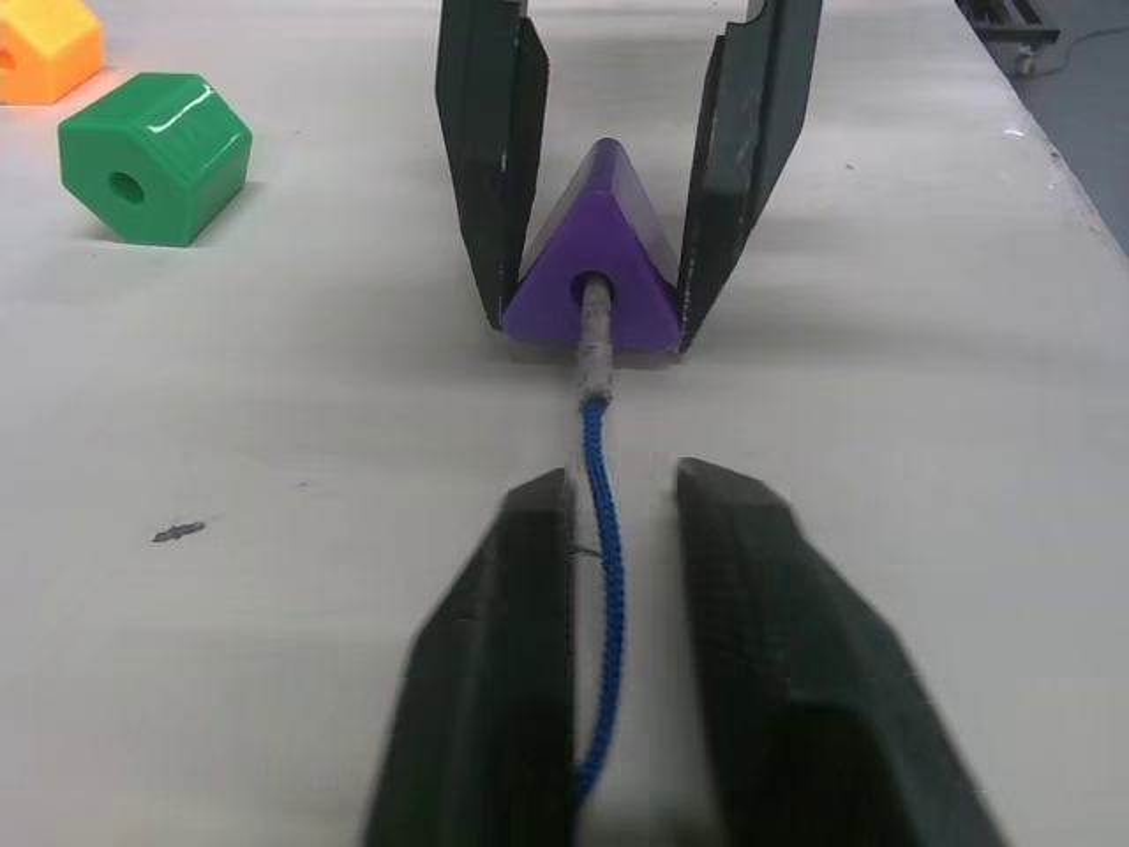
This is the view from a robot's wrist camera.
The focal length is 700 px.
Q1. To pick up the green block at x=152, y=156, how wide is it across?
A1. 4.0 centimetres

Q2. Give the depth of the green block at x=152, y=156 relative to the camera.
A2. 14.5 centimetres

